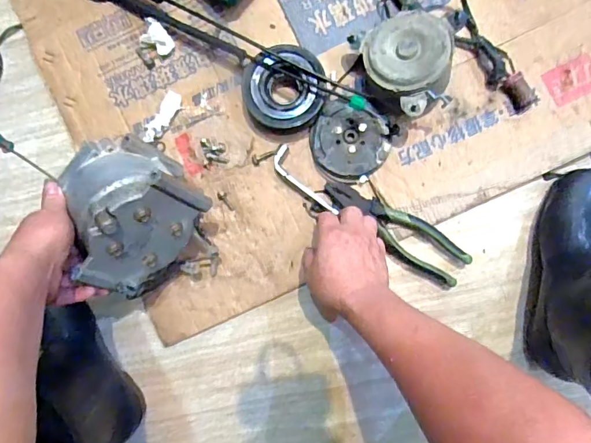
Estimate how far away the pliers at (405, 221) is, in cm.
54.6
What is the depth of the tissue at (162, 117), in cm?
58.5
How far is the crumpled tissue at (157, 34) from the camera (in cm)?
58.5
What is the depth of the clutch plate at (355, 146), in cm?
56.0
